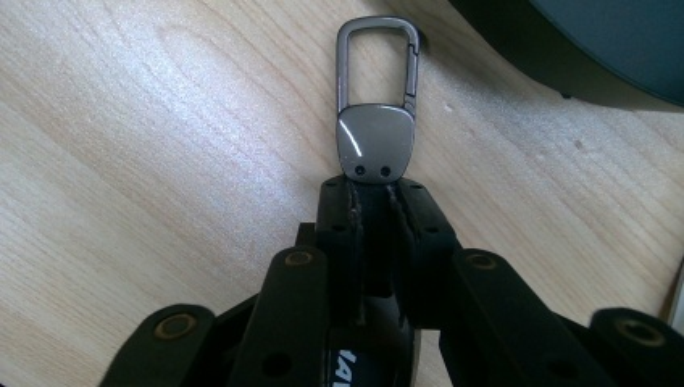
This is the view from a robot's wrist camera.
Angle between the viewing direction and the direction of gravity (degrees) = 16 degrees
